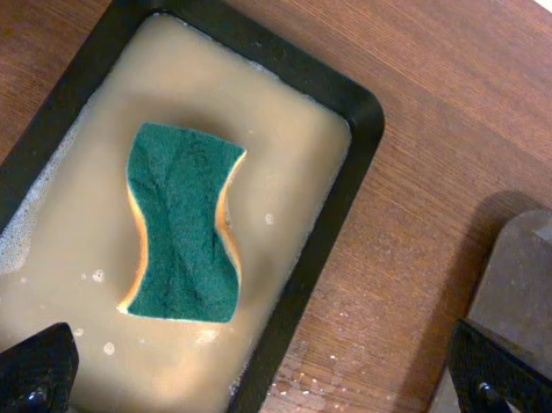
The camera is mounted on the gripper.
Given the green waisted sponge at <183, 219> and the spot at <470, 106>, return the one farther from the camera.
The spot at <470, 106>.

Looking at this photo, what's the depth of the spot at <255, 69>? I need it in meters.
0.280 meters.

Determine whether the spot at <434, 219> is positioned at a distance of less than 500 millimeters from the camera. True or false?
True.

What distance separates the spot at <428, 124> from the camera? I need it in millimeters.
320 millimeters.

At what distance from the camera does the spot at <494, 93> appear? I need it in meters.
0.343 meters.

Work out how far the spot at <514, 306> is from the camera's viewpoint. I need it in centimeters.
31.3 centimeters.

